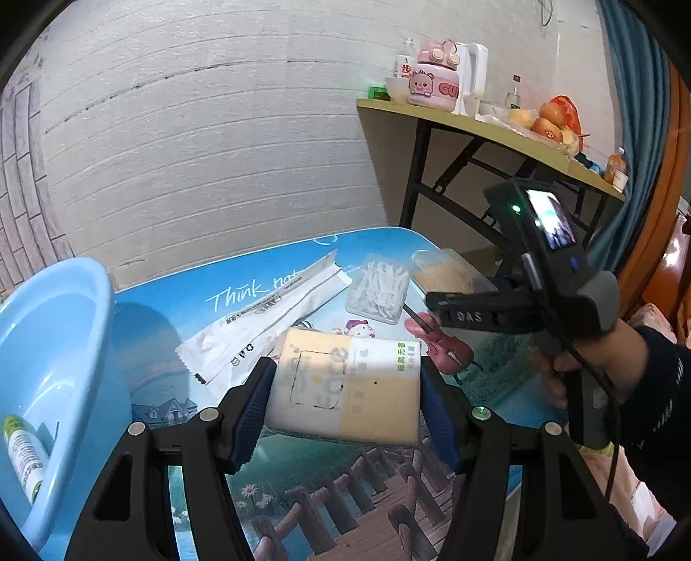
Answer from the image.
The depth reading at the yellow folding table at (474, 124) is 0.330 metres.
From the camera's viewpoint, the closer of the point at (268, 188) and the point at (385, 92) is the point at (385, 92).
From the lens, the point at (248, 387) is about 0.088 metres away.
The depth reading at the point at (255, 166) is 0.620 metres.
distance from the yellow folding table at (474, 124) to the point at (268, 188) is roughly 0.548 metres
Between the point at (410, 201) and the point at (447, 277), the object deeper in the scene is the point at (410, 201).
